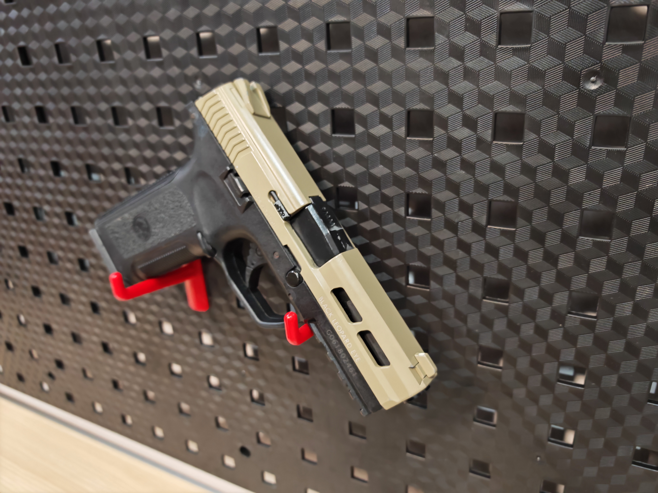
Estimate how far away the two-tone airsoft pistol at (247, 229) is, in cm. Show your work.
Edge pixels: (196, 100), (390, 407)
Actual size ≈ 20.1 cm
Size in the image = sqrt((390 - 196)^2 + (407 - 100)^2) = 363 px
Focal length ≈ 460 px
Distance = focal length * actual size / size in the image = 460 * 20.1 / 363 = 25.5 cm
